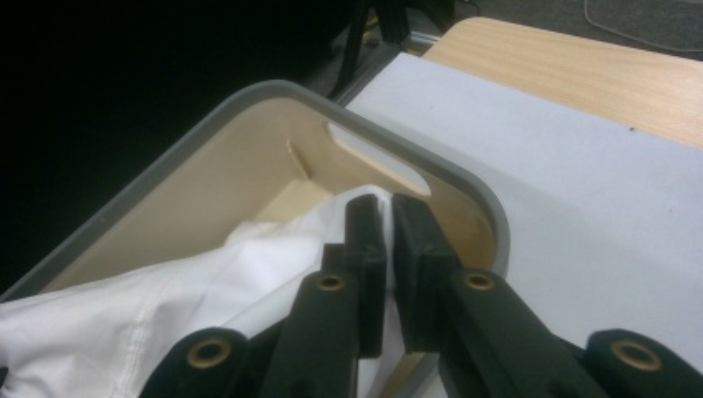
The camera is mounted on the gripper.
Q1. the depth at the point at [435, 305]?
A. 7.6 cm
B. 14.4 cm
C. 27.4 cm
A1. A

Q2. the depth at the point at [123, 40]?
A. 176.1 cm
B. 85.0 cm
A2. B

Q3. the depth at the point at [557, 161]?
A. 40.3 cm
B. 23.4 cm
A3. B

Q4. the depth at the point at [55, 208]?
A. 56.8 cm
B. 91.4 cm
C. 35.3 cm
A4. B

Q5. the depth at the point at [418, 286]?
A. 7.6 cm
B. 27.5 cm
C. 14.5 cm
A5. A

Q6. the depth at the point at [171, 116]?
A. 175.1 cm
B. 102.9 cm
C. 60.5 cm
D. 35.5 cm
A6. B

